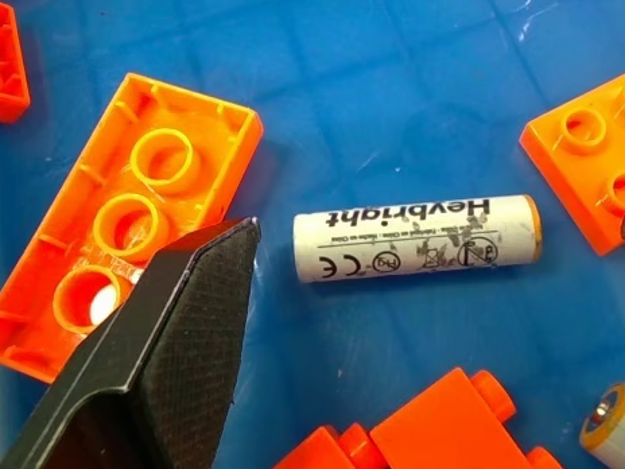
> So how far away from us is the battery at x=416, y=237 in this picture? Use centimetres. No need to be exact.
I'd estimate 11 cm.
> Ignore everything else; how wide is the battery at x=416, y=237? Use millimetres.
It's about 14 mm across.
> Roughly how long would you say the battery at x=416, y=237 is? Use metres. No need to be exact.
close to 0.05 m
